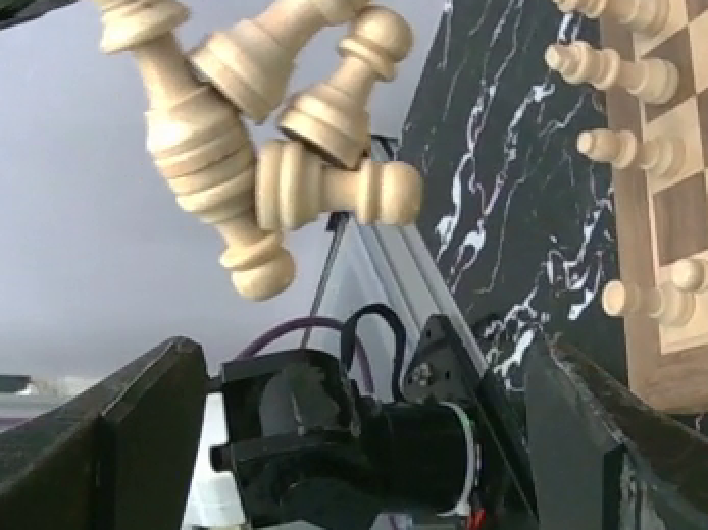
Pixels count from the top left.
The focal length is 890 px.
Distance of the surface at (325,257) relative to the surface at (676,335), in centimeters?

50.8 centimeters

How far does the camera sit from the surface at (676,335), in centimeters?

32.8 centimeters

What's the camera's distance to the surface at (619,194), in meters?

0.370 meters

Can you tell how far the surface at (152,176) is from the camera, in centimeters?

72.3 centimeters

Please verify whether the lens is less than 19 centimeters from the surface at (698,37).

no

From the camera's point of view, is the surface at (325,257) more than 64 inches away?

no

